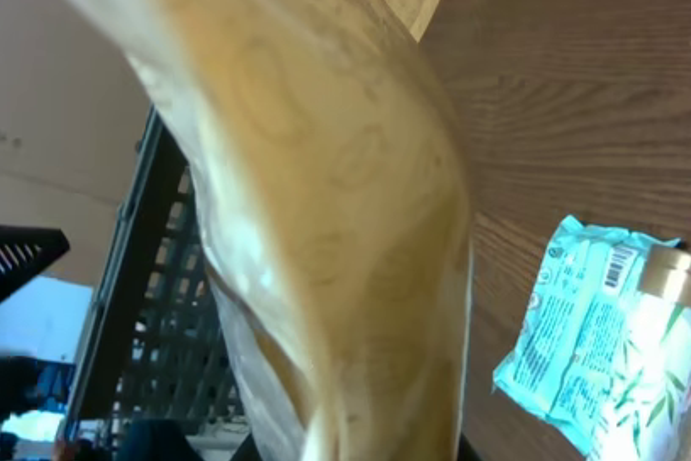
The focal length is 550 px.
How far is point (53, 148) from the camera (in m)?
0.935
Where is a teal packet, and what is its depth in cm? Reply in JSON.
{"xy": [552, 373], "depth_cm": 33.4}
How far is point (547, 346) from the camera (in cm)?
34.2
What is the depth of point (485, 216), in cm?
48.7
